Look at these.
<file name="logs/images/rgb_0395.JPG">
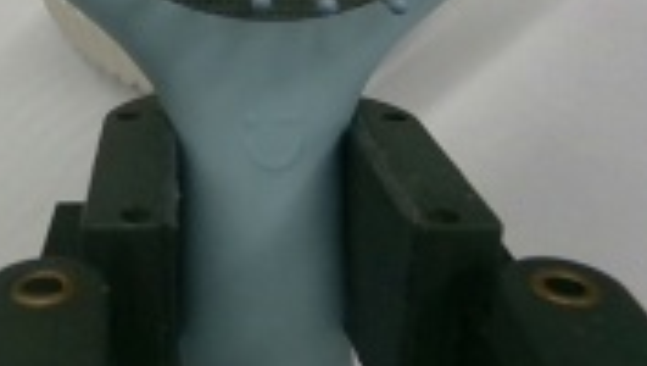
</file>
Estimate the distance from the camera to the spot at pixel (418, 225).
0.078m
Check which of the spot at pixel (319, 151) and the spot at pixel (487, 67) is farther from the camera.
The spot at pixel (487, 67)
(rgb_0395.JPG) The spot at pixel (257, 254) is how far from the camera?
0.092m
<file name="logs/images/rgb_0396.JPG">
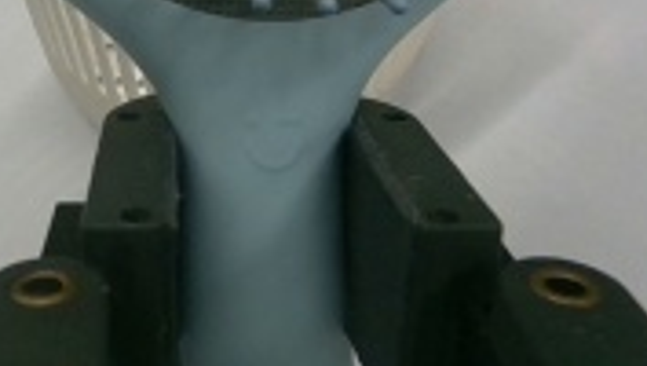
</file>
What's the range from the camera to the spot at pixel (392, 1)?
0.082m
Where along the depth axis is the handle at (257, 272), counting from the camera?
0.093m
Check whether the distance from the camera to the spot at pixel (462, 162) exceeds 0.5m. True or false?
False
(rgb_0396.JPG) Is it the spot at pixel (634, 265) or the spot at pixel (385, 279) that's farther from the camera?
The spot at pixel (634, 265)
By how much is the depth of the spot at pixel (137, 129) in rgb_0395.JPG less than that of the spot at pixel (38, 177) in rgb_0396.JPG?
0.175m
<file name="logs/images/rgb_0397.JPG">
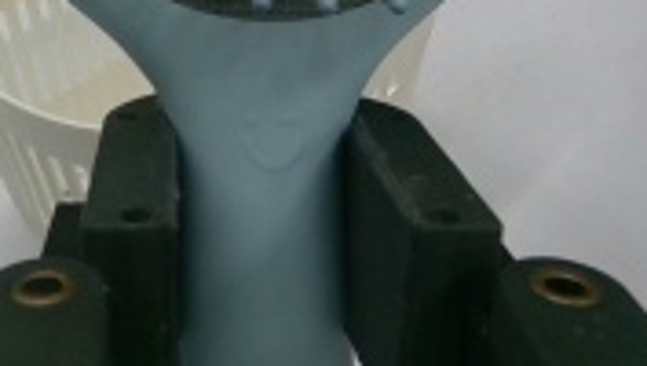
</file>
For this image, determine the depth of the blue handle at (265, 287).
0.096m
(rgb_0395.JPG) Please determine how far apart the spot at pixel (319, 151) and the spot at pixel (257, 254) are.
0.014m
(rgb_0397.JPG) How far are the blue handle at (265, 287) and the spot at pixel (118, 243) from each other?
0.025m
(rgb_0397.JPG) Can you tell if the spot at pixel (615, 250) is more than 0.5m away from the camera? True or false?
False
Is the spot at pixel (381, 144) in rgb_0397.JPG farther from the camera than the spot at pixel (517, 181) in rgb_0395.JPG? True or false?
False
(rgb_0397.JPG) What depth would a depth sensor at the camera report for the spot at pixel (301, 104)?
0.092m
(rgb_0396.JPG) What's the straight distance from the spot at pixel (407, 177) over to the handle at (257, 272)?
0.021m
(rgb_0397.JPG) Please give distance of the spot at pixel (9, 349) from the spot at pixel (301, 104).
0.044m
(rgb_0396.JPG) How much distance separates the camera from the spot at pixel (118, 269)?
0.074m
